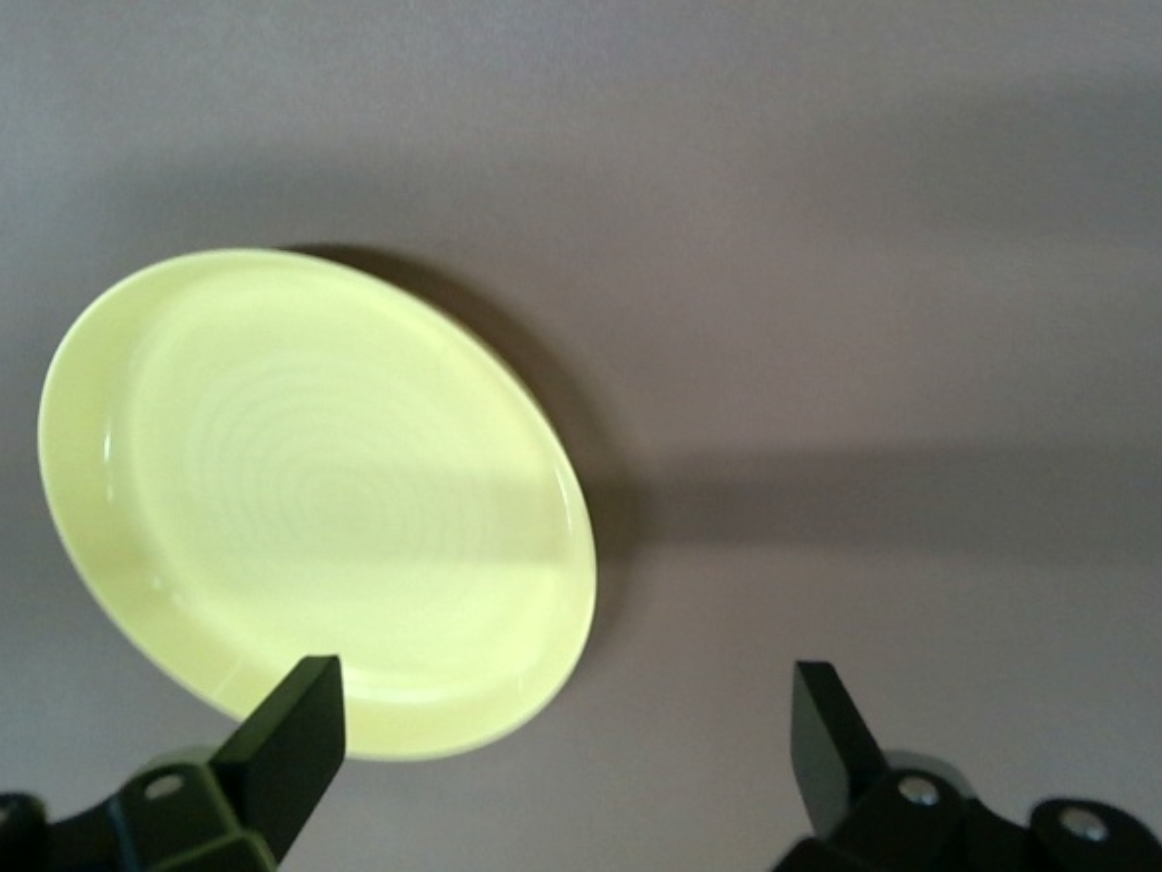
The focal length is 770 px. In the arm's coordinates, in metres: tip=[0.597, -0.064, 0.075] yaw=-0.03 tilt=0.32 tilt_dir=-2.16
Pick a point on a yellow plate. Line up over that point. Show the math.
Yellow plate: pixel (294, 466)
Where the gripper would land: (631, 502)
Offset right in the picture ≈ -0.110 m
Offset up in the picture ≈ 0.007 m
Picture right, in the arm's axes = (cos(yaw), sin(yaw)) = (cos(-0.03), sin(-0.03)) = (1.000, -0.030)
Picture up, in the arm's axes = (-sin(yaw), cos(yaw)) = (0.030, 1.000)
Move = offset right × picture right + offset up × picture up = -0.110 × (1.000, -0.030) + 0.007 × (0.030, 1.000) = (-0.110, 0.010) m
New position = tip + move = (0.597, -0.064) + (-0.110, 0.010) = (0.487, -0.054) m
Distance to move = √((-0.110)² + 0.010²) = 0.110 m
Lined up before moving (within 0.02 m)? 0.110 ≥ 0.02, so no
